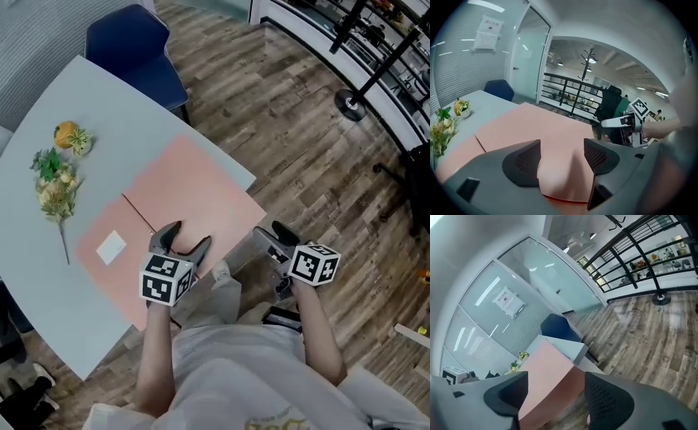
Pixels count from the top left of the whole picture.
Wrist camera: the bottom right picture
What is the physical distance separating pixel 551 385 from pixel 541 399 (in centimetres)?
3.1

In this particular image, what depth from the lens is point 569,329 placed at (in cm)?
119.9

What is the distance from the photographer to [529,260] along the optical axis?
179.1 centimetres

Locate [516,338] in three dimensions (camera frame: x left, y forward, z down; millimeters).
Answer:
(817, 1224, 264)

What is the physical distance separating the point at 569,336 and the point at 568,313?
101.50 inches

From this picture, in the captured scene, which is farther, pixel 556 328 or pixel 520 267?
pixel 520 267

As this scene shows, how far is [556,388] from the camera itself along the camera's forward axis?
0.107m

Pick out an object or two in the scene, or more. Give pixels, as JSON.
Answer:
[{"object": "pink sheet", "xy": [550, 379]}]

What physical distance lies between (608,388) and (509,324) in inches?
58.64

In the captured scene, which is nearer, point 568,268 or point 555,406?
point 555,406

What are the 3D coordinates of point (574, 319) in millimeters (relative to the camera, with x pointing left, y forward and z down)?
(-336, 2692, -91)

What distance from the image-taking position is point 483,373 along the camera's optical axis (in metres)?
0.943

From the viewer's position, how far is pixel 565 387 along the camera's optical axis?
0.112 m

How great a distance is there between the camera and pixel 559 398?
10.6 cm

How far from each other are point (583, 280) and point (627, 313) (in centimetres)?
108.8

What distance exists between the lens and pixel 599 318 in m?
1.662

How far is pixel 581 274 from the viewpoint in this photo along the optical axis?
5.281ft

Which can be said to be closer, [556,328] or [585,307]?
[556,328]
